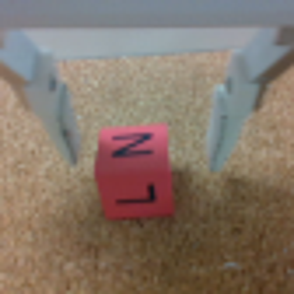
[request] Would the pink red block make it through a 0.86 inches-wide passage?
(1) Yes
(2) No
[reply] 2
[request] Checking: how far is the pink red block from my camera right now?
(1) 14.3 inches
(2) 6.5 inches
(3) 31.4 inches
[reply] 2
